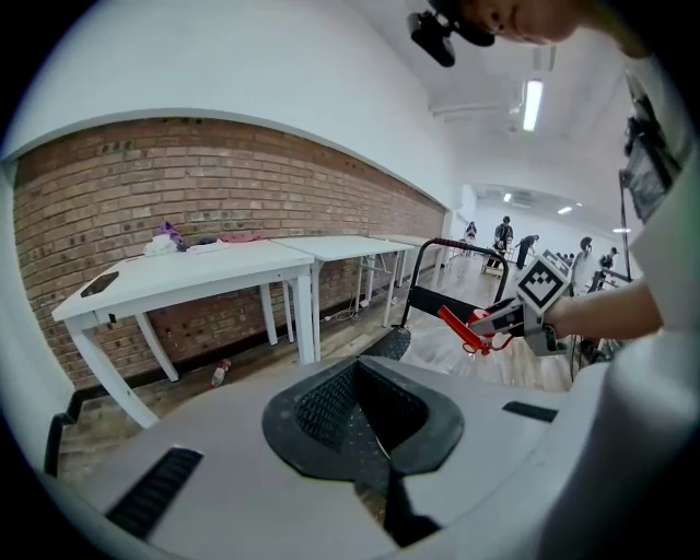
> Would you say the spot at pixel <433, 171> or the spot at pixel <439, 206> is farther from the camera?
the spot at pixel <439, 206>
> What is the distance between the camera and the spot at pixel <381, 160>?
1.28 m
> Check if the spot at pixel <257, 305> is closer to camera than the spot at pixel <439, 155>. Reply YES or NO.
YES
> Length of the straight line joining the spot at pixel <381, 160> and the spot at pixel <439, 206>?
2.32 m
